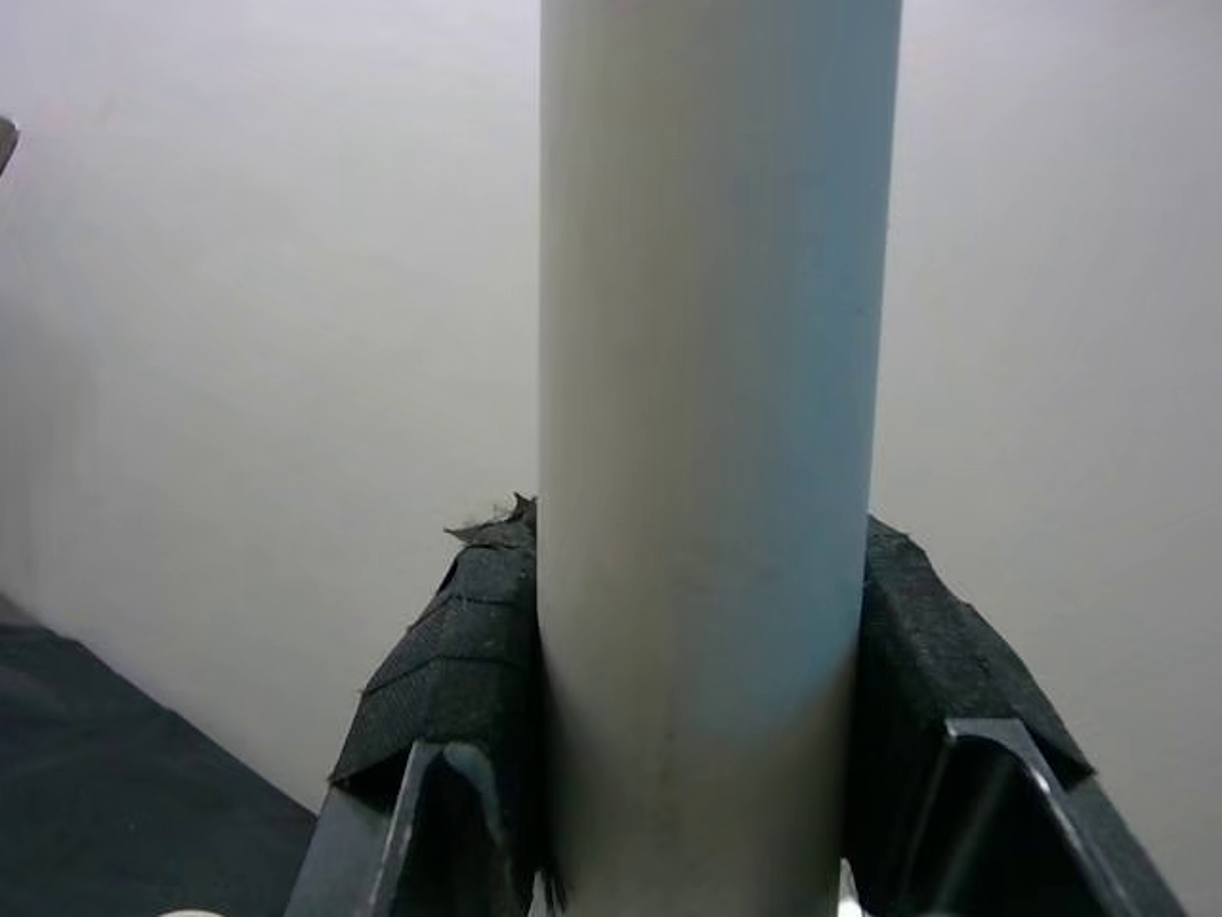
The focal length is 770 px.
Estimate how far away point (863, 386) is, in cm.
6.6
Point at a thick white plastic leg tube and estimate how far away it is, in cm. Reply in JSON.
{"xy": [718, 128], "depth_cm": 5.8}
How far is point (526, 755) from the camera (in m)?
0.070
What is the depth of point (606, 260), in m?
0.062
